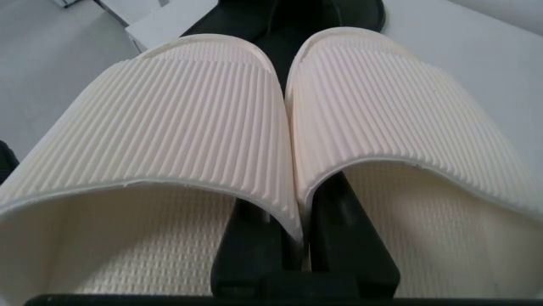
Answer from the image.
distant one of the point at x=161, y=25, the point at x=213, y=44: the point at x=161, y=25
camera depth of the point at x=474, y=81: 315 mm
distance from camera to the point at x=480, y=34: 352 mm
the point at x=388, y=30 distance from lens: 357 mm
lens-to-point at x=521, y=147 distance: 272 mm
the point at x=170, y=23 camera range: 377 mm
